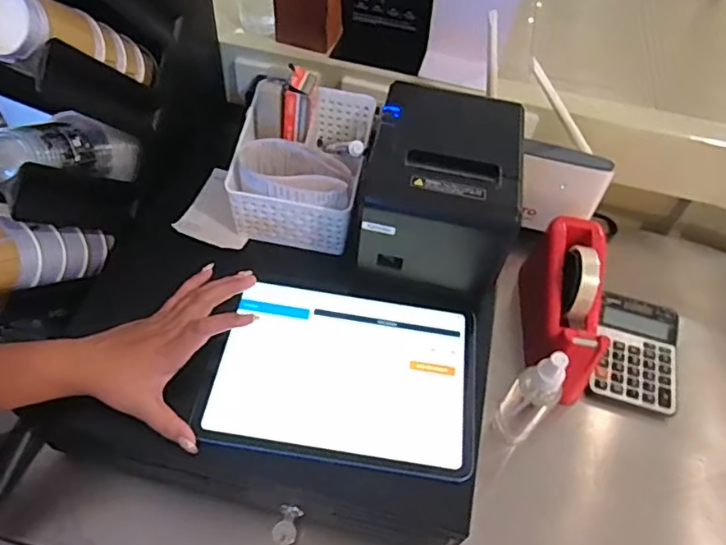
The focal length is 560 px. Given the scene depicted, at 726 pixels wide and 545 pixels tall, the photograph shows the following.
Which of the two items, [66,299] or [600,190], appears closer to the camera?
[66,299]

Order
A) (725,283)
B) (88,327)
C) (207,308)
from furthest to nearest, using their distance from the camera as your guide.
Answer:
(725,283) > (88,327) > (207,308)

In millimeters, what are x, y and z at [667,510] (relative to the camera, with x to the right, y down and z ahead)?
(620, 486, 1136)

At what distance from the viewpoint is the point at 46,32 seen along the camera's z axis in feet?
1.556

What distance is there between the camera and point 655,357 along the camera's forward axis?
2.209ft

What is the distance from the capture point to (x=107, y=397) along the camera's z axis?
0.474 metres

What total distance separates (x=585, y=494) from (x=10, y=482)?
3.768 ft

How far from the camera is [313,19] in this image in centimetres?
72.5

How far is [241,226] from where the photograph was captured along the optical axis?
59.5 centimetres

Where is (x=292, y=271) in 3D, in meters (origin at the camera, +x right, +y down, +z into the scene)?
(-0.077, -0.001, 0.608)

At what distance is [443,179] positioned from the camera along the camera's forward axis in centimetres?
49.7

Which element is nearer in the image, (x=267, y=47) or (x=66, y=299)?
(x=66, y=299)

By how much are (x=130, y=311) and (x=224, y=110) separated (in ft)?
1.104

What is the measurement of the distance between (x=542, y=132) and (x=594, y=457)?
82.2cm

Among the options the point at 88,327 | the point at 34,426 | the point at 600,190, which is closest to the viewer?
the point at 34,426

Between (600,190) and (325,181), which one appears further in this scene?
(600,190)

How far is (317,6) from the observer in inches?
27.90

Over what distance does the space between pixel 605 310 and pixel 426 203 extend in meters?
0.338

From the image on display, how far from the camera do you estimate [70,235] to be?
591 millimetres

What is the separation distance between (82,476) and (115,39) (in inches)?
17.69

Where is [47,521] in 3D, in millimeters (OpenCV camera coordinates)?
(-309, 244, 545)

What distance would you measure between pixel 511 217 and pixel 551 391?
0.574 ft

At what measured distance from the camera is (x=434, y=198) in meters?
0.495
